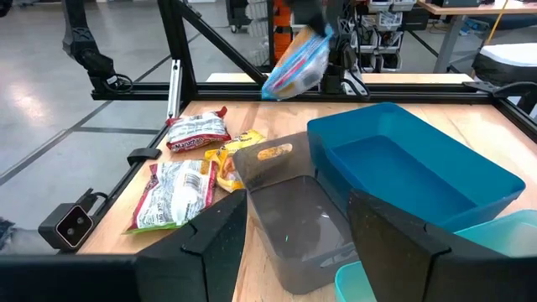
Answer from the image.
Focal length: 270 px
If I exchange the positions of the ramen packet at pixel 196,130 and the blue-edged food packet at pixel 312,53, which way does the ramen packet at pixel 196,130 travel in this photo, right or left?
Right.
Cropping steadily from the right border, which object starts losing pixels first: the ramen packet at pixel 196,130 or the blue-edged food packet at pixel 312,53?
The blue-edged food packet.
